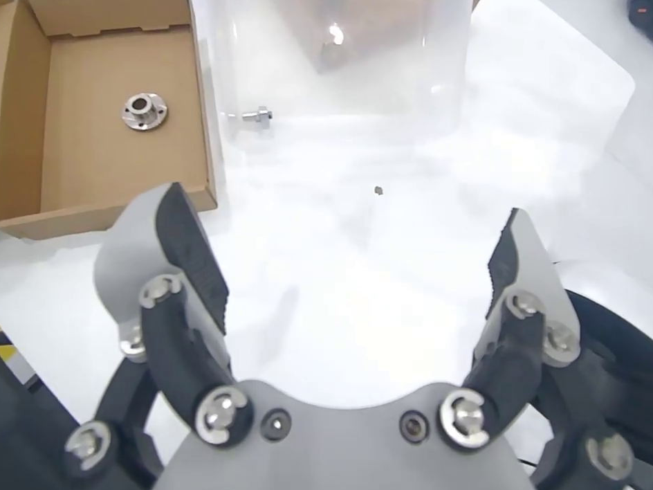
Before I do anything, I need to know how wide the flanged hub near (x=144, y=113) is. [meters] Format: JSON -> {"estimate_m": 0.056}
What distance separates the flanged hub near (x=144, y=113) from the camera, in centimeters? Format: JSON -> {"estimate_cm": 42.0}
